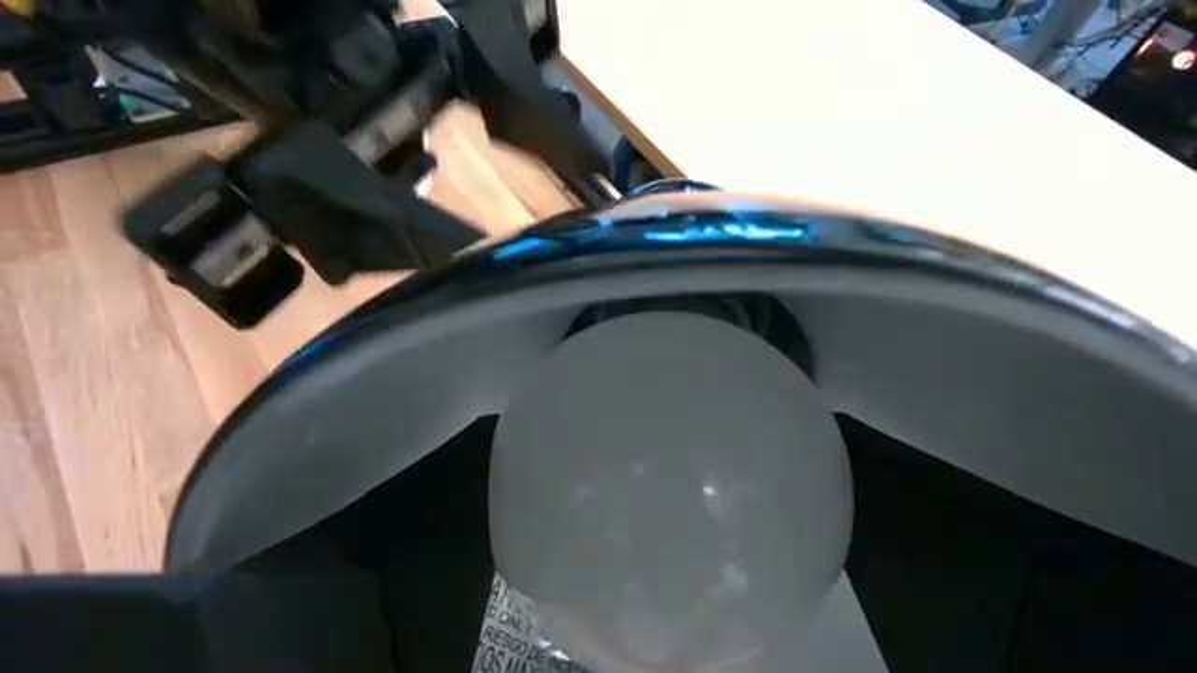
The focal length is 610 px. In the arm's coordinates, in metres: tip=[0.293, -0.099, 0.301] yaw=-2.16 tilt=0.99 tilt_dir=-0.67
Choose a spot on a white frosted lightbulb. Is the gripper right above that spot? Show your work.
White frosted lightbulb: pixel (653, 470)
Spot straight below the gripper: (666, 443)
Offset right in the picture ≈ -0.006 m
Offset up in the picture ≈ -0.014 m
Picture right, in the arm's axes = (cos(yaw), sin(yaw)) = (cos(-2.16), sin(-2.16)) = (-0.556, -0.831)
Picture up, in the arm's axes = (-sin(yaw), cos(yaw)) = (0.831, -0.556)
Move = offset right · picture right + offset up · picture up = -0.006 · (-0.556, -0.831) + (-0.014) · (0.831, -0.556) = (-0.008, 0.013) m
New position = tip + move = (0.293, -0.099) + (-0.008, 0.013) = (0.285, -0.086) m
Distance to move = √((-0.008)² + 0.013²) = 0.015 m
Lined up (within 0.02 m)? 0.015 < 0.02, so yes
